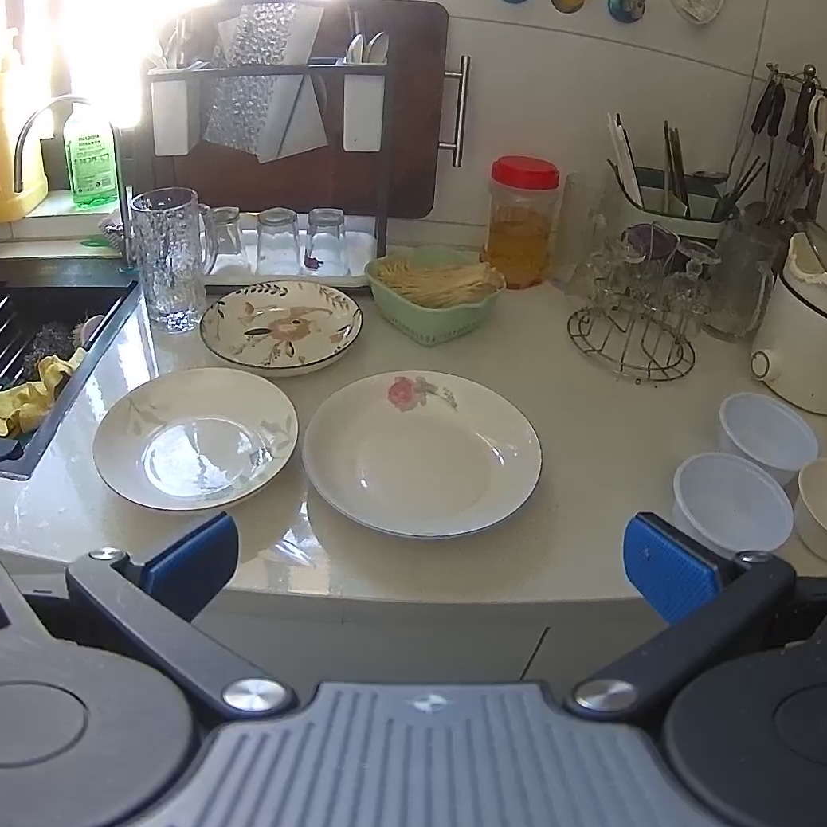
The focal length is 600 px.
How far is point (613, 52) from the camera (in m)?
0.72
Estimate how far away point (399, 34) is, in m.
0.68
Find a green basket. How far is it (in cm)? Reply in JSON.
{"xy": [431, 326], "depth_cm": 66.0}
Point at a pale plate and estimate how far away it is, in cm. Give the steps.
Pixel: (409, 452)
Edge pixels: (304, 443), (540, 466)
Size in pixels = √((540 - 304)² + (466 - 443)²) = 237 px
Real size ≈ 20.2 cm
Distance = focal length · real size / size in pixels = 600 · 20.2 / 237 = 51.1 cm
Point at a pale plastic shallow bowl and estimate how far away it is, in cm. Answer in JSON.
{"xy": [762, 430], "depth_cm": 59.6}
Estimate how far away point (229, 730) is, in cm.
5.2
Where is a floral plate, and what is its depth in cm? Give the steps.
Pixel: (280, 330)
Edge pixels: (200, 328), (360, 328)
Size in pixels = 360 - 200 = 160 px
Real size ≈ 18.5 cm
Distance = focal length · real size / size in pixels = 600 · 18.5 / 160 = 69.4 cm
